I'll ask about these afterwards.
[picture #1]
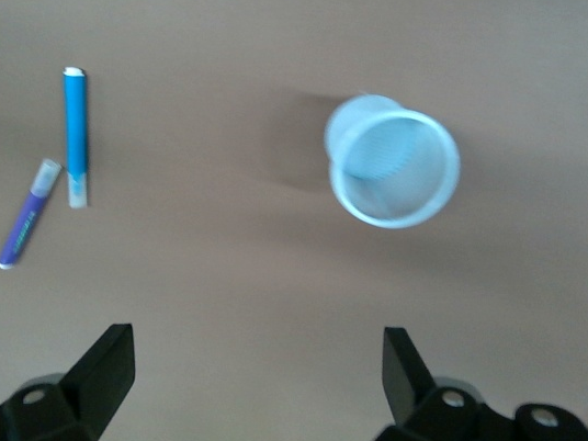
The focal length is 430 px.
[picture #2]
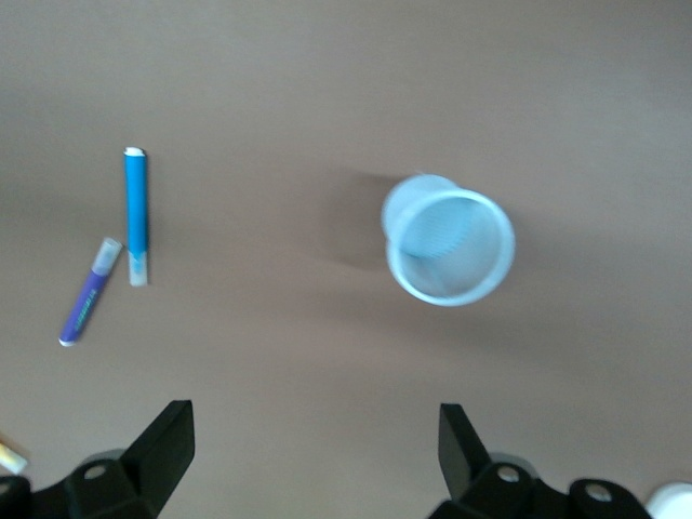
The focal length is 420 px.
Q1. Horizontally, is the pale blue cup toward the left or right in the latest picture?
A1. right

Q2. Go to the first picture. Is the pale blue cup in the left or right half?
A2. right

